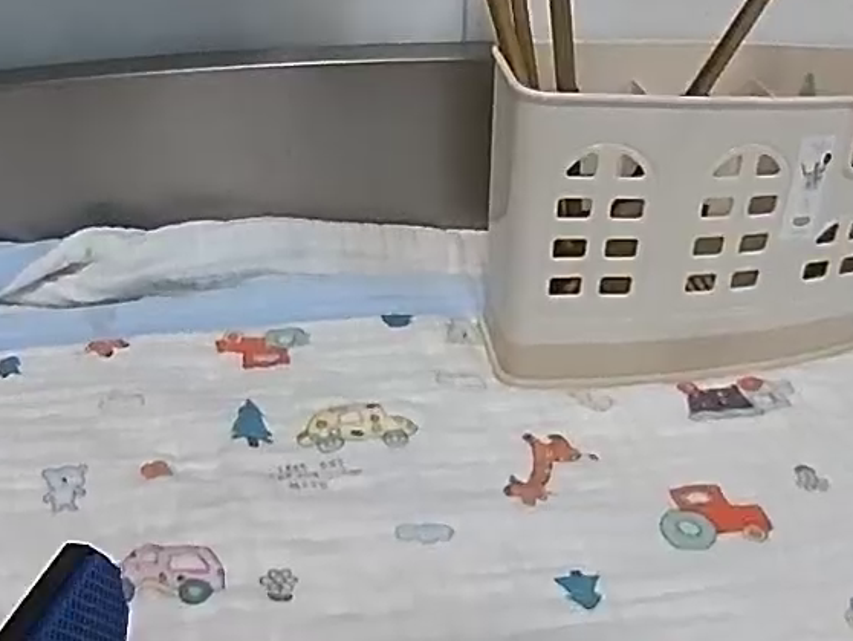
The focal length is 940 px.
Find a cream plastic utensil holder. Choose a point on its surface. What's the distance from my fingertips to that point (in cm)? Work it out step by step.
Where the fingertips would meet: at (498, 533), depth ≈ 13.1 cm
Cream plastic utensil holder: at (662, 234), depth ≈ 39.5 cm
Forward = object depth - fingertip depth = 39.5 - 13.1 = 26.4 cm
Right of the fingertips ≈ 6.9 cm
Down from the fingertips ≈ -5.7 cm
Distance = √(forward² + right² + down²) = √(26.4² + 6.9² + (-5.7)²) = 27.9 cm
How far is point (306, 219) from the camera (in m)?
0.50
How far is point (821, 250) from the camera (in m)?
0.42
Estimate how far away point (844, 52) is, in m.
0.43
